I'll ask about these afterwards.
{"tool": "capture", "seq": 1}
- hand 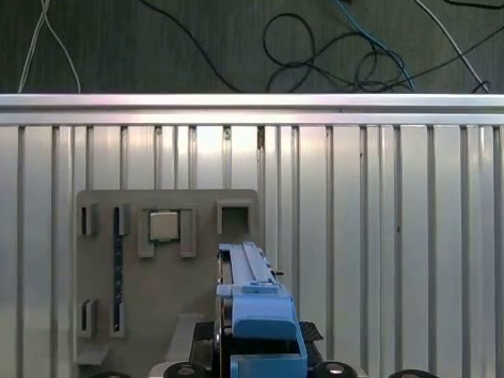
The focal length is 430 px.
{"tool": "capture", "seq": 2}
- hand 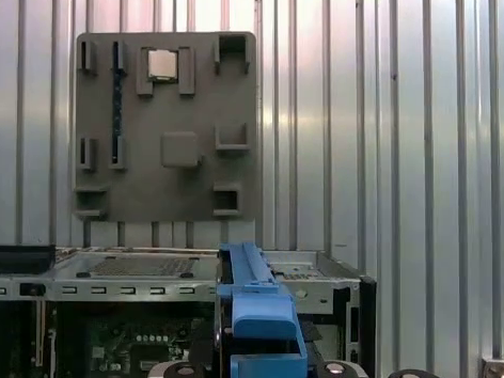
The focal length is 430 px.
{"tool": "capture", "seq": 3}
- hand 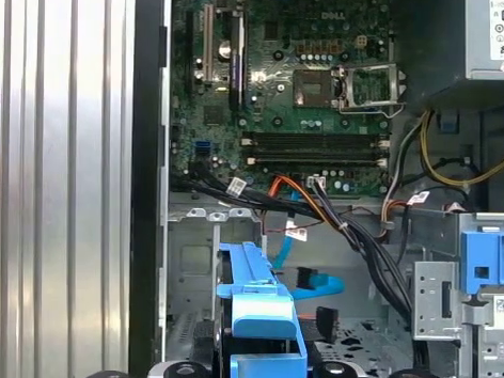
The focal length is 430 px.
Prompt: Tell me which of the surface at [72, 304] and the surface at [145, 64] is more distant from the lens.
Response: The farther one is the surface at [72, 304].

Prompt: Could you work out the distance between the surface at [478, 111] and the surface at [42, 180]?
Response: I'd say 49.9 cm.

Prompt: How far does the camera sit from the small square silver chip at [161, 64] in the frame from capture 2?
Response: I'd say 47.1 cm.

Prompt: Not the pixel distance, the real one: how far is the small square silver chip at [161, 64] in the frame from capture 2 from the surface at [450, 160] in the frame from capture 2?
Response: Roughly 35.4 cm.

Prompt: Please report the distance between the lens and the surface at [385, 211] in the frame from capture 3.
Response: Approximately 45.7 cm.

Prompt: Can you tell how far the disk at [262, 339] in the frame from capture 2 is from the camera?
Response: It's roughly 12.7 cm from the lens.

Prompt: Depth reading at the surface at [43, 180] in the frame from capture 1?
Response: Estimated at 47.8 cm.

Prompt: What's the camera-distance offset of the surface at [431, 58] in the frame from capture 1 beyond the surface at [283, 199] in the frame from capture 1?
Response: The surface at [431, 58] in the frame from capture 1 is farther by 88.8 cm.

